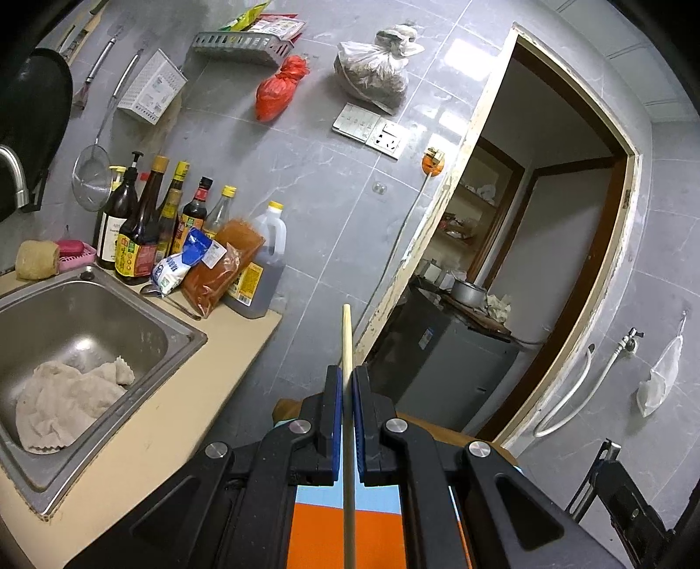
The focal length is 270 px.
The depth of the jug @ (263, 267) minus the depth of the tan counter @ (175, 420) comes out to 0.28 m.
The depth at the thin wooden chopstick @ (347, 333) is 0.16 m.
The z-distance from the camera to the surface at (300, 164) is 0.56 m.
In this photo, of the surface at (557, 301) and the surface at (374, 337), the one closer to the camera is the surface at (374, 337).
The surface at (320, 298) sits 0.66 m from the camera.
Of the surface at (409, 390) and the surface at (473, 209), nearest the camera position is the surface at (409, 390).
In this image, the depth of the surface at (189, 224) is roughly 0.54 m.
